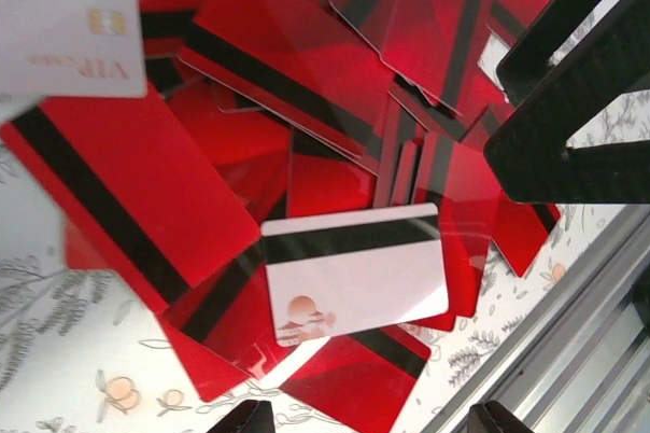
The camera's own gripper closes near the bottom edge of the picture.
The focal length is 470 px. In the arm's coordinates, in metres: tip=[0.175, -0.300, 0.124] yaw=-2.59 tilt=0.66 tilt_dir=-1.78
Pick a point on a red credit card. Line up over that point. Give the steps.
Red credit card: at (107, 151)
Spot straight below the gripper: (247, 345)
Gap right in the picture ≈ -0.053 m
Gap up in the picture ≈ 0.077 m
Picture right, in the arm's axes = (cos(yaw), sin(yaw)) = (cos(-2.59), sin(-2.59)) = (-0.852, -0.524)
Picture up, in the arm's axes = (-sin(yaw), cos(yaw)) = (0.524, -0.852)
Move = gap right * picture right + gap up * picture up = -0.053 * (-0.852, -0.524) + 0.077 * (0.524, -0.852) = (0.086, -0.038) m
New position = tip + move = (0.175, -0.300) + (0.086, -0.038) = (0.261, -0.338) m
Distance to move = sqrt(0.086^2 + (-0.038)^2) = 0.094 m
Already lined up (within 0.02 m)? 0.094 >= 0.02, so no
